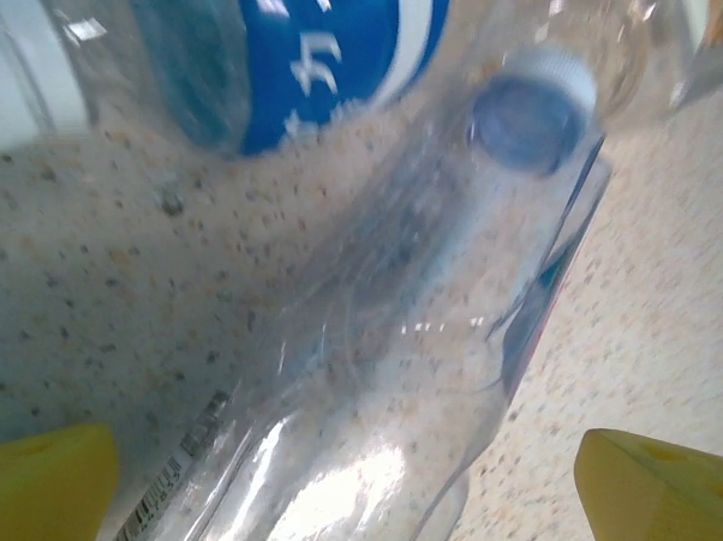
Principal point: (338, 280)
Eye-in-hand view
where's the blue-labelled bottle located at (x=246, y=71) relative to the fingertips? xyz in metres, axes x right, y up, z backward (-0.016, 0.067, 0.021)
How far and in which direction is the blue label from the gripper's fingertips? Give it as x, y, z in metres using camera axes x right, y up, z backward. (-0.002, 0.072, 0.015)
